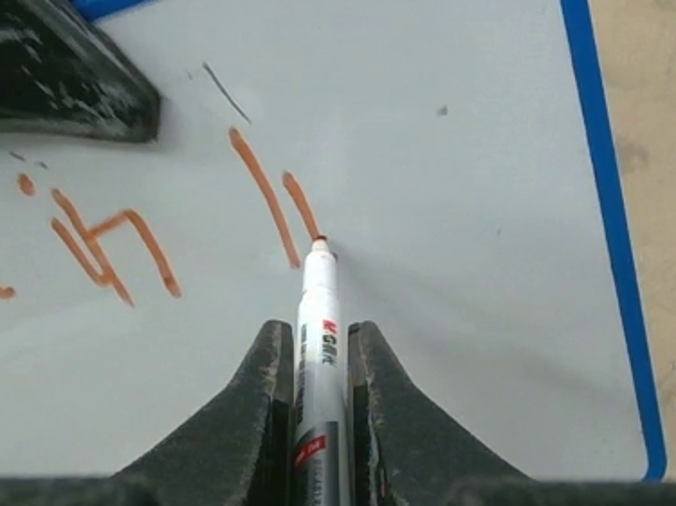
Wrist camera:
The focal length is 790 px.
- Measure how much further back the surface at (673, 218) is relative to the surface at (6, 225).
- The surface at (673, 218) is 5.0 in farther back.
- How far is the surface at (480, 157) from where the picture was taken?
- The surface at (480, 157) sits about 7.7 in away.
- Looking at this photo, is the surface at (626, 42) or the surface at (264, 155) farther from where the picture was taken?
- I think the surface at (626, 42).
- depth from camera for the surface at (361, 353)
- Roughly 5.4 in.
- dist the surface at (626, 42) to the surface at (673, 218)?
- approx 4.8 in
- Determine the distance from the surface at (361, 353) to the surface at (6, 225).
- I'd say 5.3 in.
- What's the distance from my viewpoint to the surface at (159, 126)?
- It's roughly 8.0 in from the lens.
